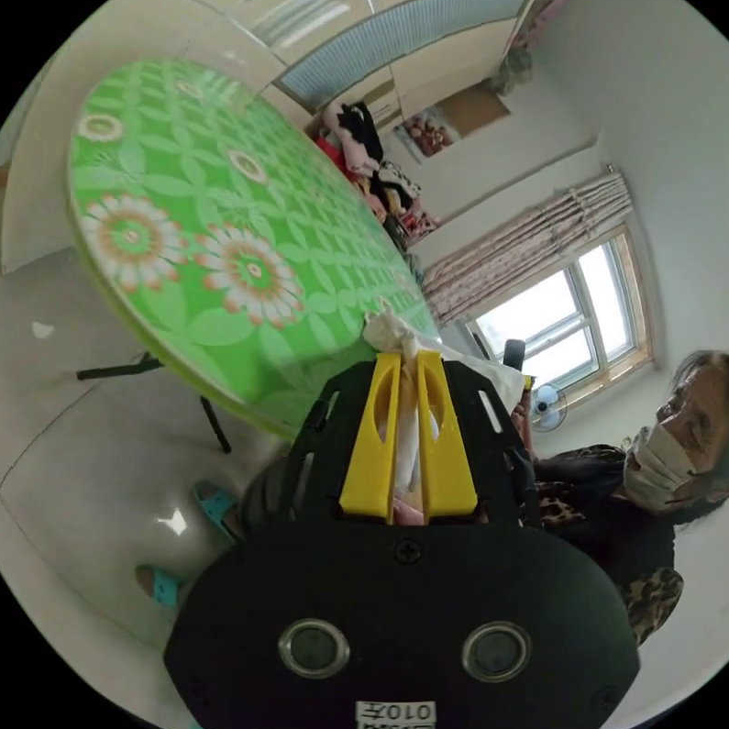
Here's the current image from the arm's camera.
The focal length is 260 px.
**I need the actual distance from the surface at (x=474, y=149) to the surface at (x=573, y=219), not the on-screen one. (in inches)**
Approximately 45.3 in.

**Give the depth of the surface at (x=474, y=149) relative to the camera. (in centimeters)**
Approximately 174.0 cm.

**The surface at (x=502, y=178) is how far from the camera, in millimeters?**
Approximately 1798 mm.

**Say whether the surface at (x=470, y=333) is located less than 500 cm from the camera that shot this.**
Yes.

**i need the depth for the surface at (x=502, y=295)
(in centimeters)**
Approximately 242.6 cm.

